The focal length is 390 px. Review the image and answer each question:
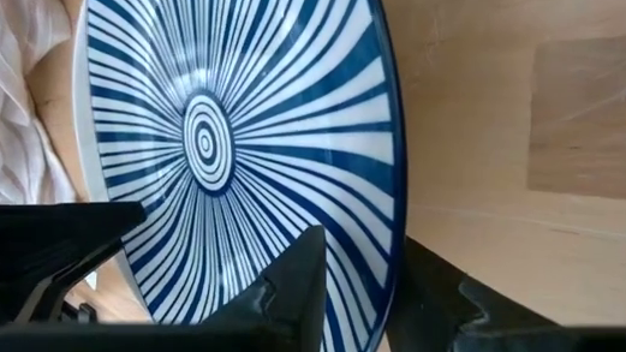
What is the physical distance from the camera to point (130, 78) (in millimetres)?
194

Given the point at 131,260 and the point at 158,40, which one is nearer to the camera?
the point at 158,40

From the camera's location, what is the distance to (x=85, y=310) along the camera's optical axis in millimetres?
405

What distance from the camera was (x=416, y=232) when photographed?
0.146 metres

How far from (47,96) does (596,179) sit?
0.401 m

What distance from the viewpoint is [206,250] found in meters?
0.175

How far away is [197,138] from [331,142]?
0.085 meters

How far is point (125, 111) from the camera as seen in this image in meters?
0.201

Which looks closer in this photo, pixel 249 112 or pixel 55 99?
pixel 249 112

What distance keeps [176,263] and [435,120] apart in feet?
0.455

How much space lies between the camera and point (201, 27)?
0.501 ft

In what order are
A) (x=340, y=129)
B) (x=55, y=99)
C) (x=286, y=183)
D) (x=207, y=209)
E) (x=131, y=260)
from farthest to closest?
(x=55, y=99) > (x=131, y=260) > (x=207, y=209) > (x=286, y=183) > (x=340, y=129)

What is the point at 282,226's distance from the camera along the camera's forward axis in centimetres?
13.1

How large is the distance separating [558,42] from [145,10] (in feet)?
0.532

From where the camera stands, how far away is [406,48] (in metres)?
0.133

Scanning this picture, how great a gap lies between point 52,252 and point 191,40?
4.53 inches

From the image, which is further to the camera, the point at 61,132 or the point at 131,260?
the point at 61,132

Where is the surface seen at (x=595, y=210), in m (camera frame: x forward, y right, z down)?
(0.108, 0.080, 0.010)

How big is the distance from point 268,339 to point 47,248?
0.184 m

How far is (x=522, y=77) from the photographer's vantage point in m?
0.112

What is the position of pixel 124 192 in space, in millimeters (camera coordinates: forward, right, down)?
(212, -102, 9)

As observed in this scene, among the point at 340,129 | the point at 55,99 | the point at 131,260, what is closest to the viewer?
the point at 340,129

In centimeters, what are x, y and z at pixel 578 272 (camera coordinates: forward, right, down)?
(11.3, 7.9, 2.9)
